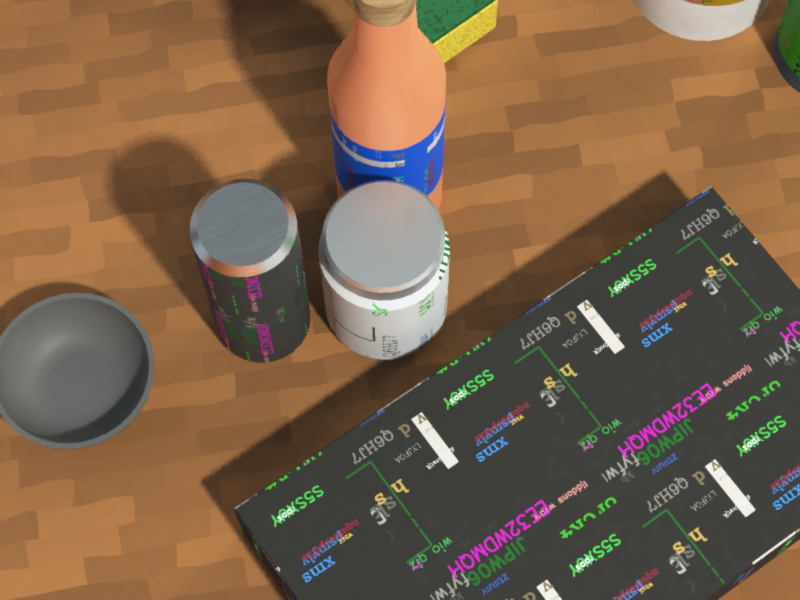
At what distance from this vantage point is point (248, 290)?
2.951 ft

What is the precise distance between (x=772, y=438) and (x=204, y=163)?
14.15 inches

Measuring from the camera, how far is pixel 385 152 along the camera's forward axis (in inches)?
36.46

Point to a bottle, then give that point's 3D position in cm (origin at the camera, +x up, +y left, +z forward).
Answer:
(387, 101), at (9.7, 0.6, 88.8)

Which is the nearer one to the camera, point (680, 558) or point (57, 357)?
point (680, 558)

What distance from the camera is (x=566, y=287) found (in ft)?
3.17

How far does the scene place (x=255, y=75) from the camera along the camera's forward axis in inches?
42.14

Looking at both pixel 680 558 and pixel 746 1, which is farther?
pixel 746 1

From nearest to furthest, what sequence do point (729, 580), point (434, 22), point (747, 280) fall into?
point (729, 580) < point (747, 280) < point (434, 22)

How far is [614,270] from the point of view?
968mm

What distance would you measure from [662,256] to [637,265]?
15 mm

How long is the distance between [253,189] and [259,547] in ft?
0.60

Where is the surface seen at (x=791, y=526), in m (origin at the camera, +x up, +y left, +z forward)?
(-0.115, -0.198, 0.916)

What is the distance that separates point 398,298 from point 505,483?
10.9cm

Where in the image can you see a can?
(252, 269)

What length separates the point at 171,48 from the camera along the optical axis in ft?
3.54

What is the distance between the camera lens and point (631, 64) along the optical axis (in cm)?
107.1

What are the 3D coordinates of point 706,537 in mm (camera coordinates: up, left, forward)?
(-120, -155, 915)

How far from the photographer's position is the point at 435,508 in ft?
3.02
